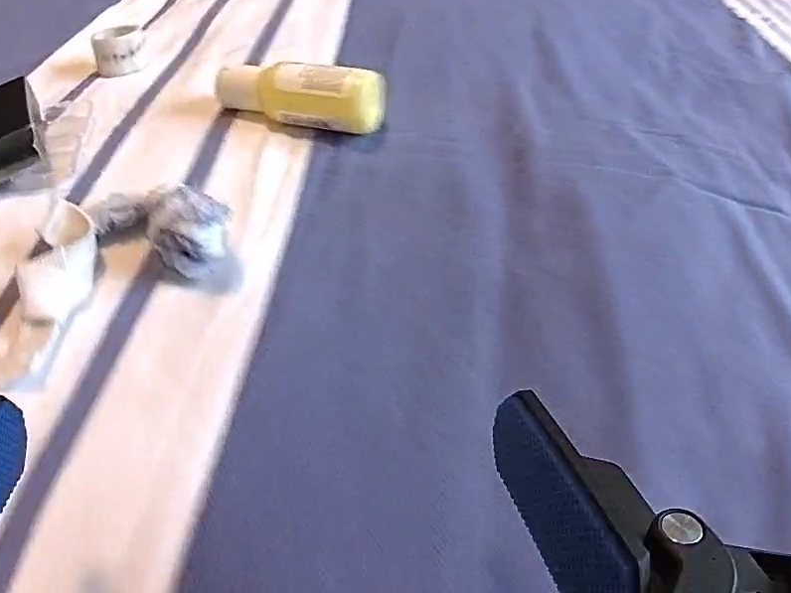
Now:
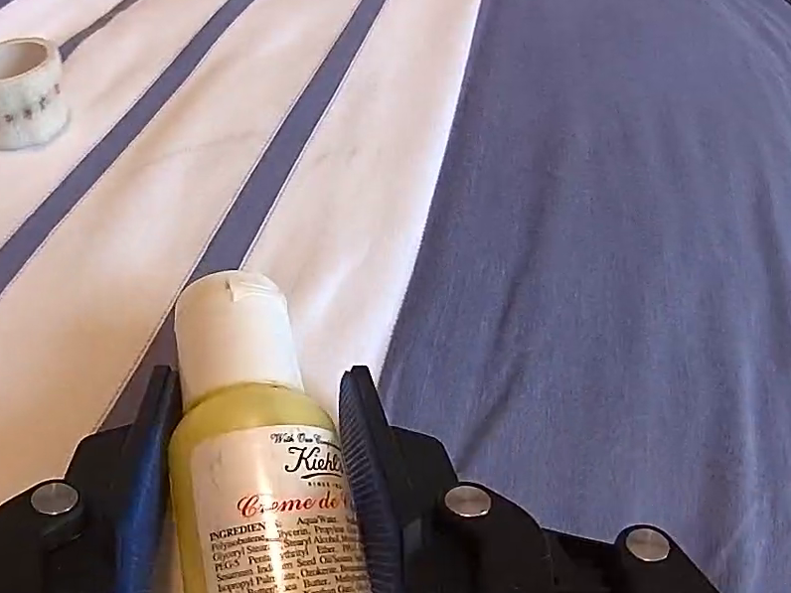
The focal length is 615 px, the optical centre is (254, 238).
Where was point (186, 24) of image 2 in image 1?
[191, 21]
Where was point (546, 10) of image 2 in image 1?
out of view
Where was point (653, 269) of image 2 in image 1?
[457, 60]
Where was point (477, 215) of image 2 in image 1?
[357, 55]
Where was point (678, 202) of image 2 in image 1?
[475, 38]
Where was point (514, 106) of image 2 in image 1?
[373, 19]
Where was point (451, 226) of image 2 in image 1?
[345, 60]
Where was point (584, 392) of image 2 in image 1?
[422, 96]
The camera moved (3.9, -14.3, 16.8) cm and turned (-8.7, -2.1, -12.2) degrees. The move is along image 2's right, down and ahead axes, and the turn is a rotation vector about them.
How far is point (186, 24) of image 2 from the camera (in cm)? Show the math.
Match in image 1: (191, 21)
Lens distortion: too large to triangulate
Estimated depth: about 24.1 cm
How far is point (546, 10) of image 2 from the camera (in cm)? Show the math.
Match in image 1: out of view, so can't triangulate
Estimated depth: about 27.7 cm
